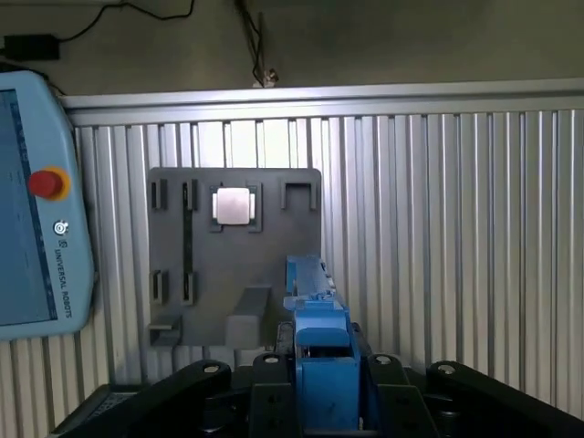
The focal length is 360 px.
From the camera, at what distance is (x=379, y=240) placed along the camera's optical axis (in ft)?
1.437

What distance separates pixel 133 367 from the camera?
44.4 centimetres

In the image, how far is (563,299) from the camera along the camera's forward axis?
17.48 inches

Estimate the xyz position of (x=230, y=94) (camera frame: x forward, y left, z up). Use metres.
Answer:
(0.426, 0.073, 0.153)

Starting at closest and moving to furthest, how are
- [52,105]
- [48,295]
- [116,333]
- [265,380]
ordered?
[265,380] → [52,105] → [48,295] → [116,333]

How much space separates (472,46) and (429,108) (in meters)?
1.051

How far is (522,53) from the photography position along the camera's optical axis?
1.246m

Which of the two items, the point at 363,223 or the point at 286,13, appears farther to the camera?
the point at 286,13

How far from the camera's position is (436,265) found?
1.434ft

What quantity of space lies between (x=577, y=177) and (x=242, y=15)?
115.4cm

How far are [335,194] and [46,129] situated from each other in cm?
32.7

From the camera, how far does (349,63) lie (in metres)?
1.235

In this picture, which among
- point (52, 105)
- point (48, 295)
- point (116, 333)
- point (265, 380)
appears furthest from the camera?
point (116, 333)

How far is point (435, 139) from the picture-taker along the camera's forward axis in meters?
0.432

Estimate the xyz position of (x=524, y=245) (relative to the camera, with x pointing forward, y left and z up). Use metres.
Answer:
(0.440, -0.288, -0.027)

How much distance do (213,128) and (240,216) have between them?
0.112 m

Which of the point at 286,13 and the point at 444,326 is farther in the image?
the point at 286,13

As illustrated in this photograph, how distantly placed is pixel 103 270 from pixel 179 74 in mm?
1000

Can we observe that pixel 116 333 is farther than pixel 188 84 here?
No

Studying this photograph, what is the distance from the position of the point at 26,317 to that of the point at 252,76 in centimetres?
104.7

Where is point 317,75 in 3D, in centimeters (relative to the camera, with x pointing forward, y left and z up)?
(123.6, -8.9, 51.1)

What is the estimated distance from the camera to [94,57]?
123.1 centimetres

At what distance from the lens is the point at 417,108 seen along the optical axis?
1.409 ft
